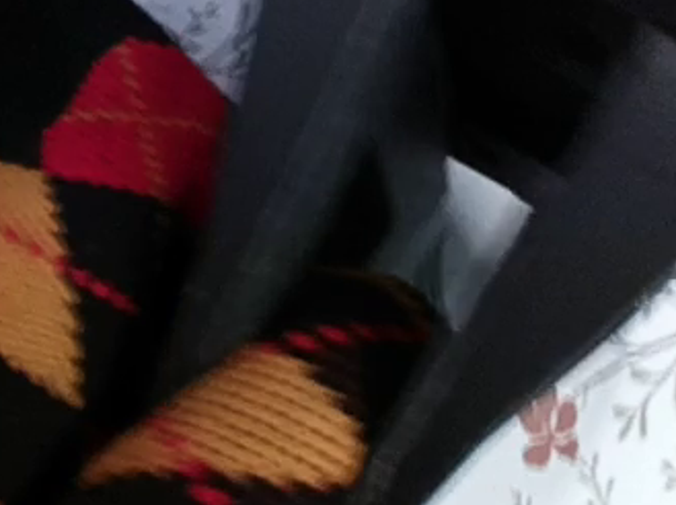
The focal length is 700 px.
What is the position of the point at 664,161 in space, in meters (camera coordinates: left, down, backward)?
(-0.033, -0.009, -0.064)

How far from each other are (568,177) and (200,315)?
0.145ft

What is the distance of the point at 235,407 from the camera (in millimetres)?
74

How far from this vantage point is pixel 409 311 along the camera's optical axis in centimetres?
8.6

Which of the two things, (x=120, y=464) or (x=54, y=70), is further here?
(x=54, y=70)

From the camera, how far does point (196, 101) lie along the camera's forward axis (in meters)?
0.110

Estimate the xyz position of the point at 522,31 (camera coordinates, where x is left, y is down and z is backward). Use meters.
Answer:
(-0.023, -0.027, -0.082)

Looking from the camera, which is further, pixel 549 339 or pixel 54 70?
pixel 54 70

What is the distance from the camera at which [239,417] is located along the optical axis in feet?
0.240

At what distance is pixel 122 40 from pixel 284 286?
0.175 feet

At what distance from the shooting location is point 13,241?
0.083 m

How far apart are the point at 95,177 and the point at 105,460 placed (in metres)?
0.042

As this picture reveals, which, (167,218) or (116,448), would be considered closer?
(116,448)

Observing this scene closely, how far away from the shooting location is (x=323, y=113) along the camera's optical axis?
0.078 metres

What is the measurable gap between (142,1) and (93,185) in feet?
0.207

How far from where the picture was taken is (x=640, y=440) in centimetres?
15.6

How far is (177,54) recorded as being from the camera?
11.4 cm

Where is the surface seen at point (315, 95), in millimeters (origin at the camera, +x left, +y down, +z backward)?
(2, -18, -78)

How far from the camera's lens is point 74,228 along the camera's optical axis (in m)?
0.090

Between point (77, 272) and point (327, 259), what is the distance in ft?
0.107

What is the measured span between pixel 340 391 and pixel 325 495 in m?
0.012
